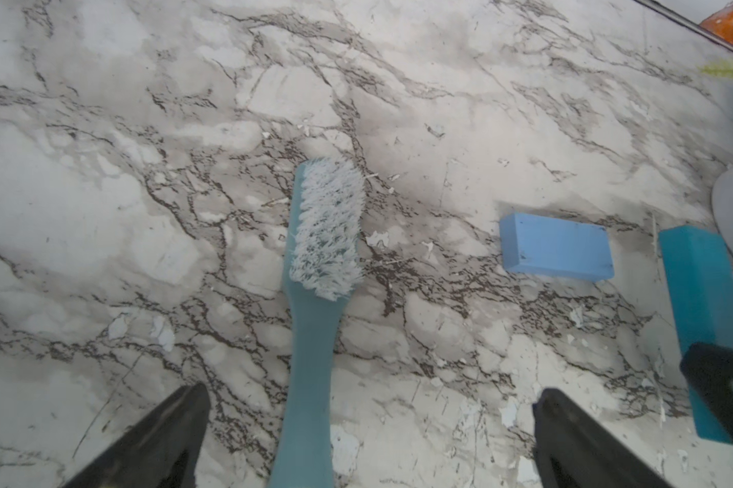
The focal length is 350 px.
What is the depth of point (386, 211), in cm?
19.3
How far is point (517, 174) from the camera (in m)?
0.223
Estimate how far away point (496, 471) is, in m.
0.160
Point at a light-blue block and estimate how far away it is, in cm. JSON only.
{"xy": [546, 245], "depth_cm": 19.1}
